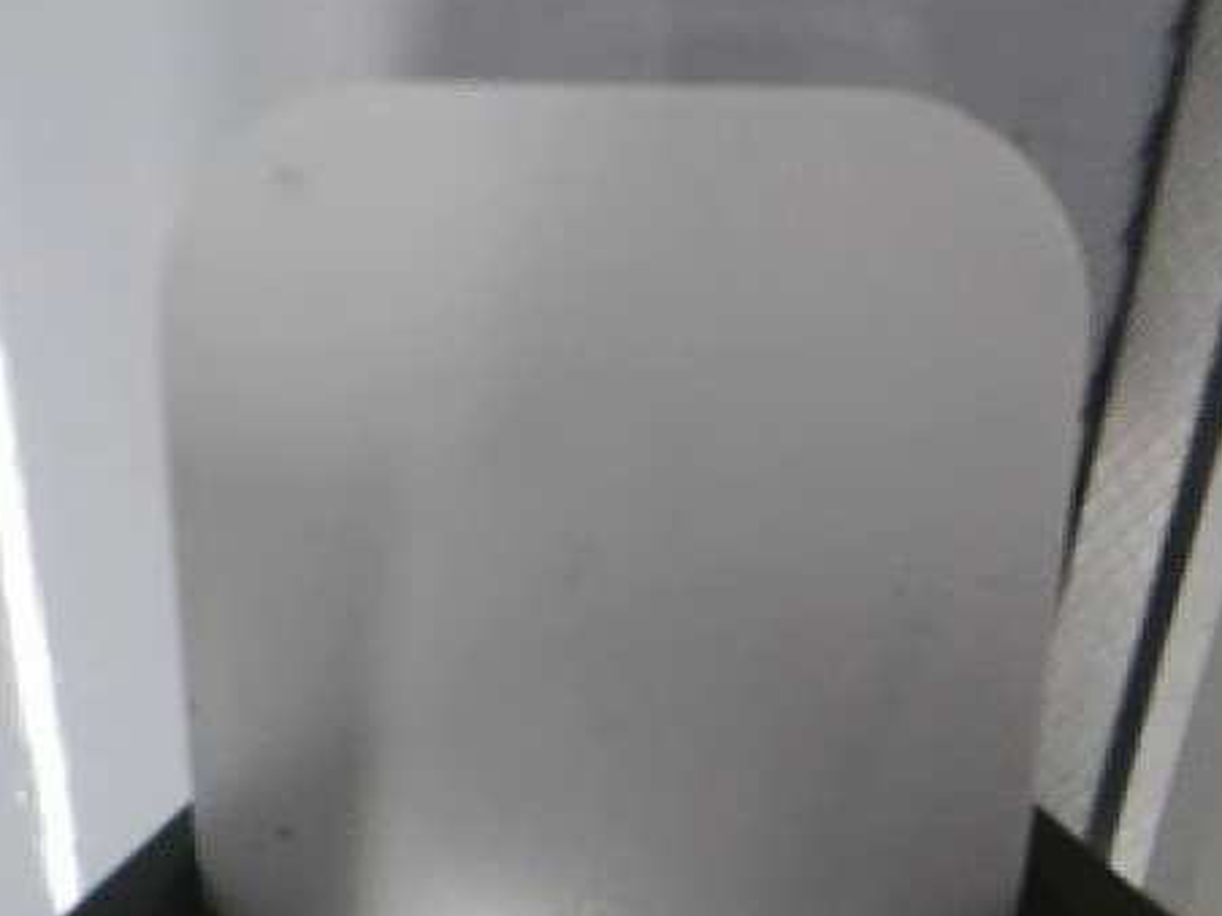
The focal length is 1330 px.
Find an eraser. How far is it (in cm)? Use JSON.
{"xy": [624, 665], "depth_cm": 9.7}
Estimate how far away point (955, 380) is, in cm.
9.1
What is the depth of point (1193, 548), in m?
0.16
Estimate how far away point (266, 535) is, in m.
0.10
